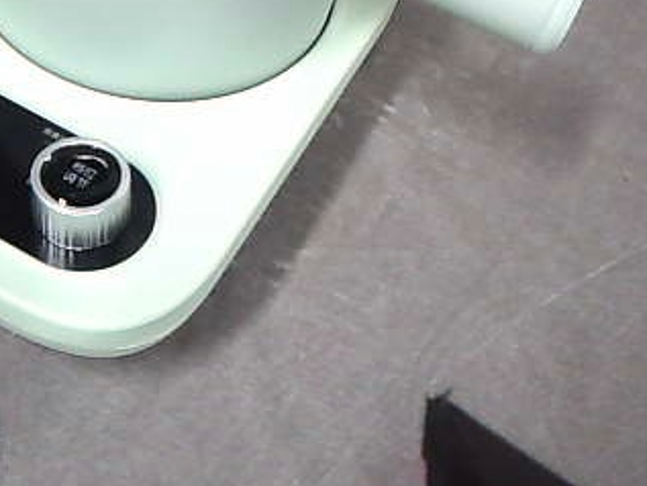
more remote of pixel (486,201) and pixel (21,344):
Pixel (486,201)
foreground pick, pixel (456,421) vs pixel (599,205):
Pixel (456,421)
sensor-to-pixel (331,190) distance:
40.3 cm
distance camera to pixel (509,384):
37.1 cm
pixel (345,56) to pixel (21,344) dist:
17.1 cm
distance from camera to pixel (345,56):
37.4 cm
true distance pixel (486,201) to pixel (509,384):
8.8 cm
